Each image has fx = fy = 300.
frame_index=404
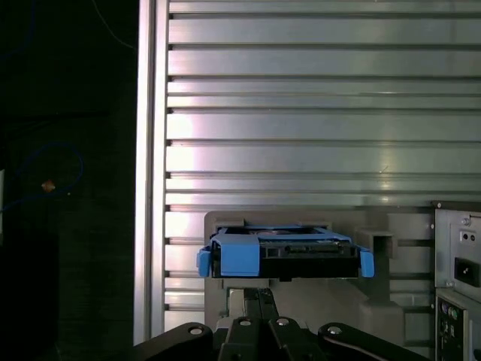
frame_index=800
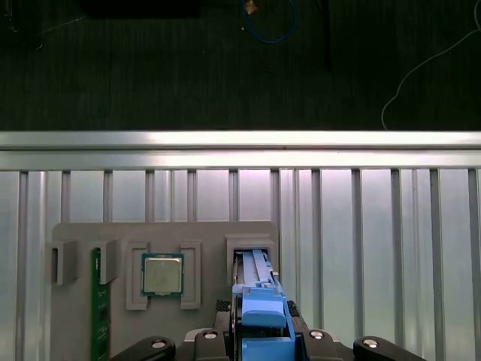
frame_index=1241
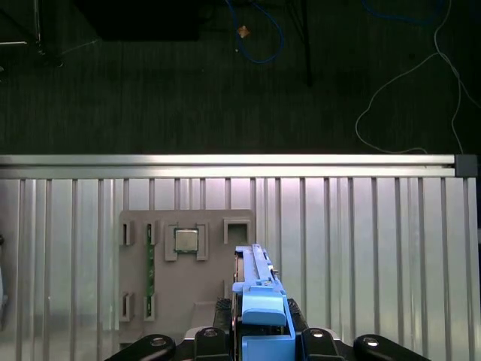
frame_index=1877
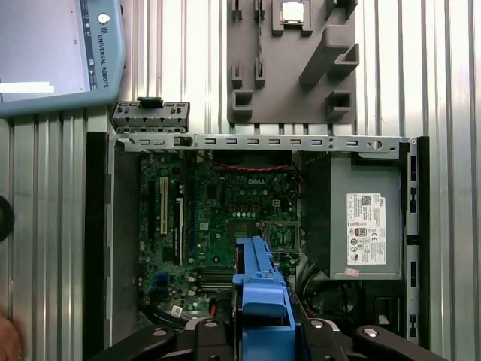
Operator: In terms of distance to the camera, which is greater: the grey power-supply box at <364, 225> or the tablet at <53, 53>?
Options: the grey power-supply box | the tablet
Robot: the tablet
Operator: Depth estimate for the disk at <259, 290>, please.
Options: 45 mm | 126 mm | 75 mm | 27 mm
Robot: 126 mm
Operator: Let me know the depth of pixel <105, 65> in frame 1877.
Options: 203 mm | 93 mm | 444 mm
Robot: 444 mm
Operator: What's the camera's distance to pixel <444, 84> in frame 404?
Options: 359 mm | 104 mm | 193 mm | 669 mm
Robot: 359 mm
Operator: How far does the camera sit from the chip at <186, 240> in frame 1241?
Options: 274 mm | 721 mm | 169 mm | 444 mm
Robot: 444 mm
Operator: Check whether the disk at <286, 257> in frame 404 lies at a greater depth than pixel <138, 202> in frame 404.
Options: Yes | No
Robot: No
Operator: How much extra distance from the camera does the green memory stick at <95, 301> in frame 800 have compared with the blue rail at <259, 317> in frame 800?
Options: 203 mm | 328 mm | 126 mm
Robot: 126 mm
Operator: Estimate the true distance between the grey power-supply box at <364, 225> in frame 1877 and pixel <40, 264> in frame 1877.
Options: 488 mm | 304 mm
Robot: 488 mm
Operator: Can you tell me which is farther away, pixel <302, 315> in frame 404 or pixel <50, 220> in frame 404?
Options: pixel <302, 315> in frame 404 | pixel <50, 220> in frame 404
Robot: pixel <50, 220> in frame 404
